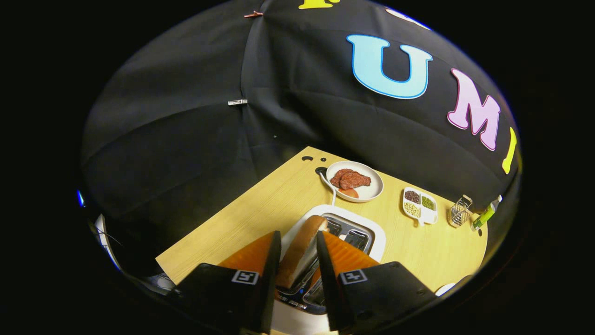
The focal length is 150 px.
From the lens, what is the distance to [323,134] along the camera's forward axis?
64.1 cm

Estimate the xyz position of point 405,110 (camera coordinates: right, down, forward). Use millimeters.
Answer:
(373, -263, 408)

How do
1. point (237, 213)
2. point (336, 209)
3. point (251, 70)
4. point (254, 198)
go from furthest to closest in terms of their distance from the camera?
point (251, 70) > point (254, 198) > point (237, 213) > point (336, 209)

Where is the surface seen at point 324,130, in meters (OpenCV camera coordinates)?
(0.098, -0.211, 0.626)

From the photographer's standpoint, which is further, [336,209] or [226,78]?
[226,78]

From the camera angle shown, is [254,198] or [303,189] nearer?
[254,198]

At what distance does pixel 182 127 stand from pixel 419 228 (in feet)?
2.943

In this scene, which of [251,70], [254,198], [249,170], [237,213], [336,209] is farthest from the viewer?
[249,170]

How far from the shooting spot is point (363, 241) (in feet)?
0.522

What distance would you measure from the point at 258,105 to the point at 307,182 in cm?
47.8

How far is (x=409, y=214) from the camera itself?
368mm

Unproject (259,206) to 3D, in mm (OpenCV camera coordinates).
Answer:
(-115, 100, 390)

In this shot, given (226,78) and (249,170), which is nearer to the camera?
(226,78)

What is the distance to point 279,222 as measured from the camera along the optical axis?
35.2cm

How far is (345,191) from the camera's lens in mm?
445

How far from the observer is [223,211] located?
36.1 cm

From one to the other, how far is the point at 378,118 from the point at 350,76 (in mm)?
212

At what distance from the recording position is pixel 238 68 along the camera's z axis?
1.530 ft

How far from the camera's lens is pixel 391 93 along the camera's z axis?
398 millimetres

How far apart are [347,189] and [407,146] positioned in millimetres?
321

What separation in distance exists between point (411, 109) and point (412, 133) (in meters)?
0.106

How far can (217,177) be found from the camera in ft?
2.156

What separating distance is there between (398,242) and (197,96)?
848 mm
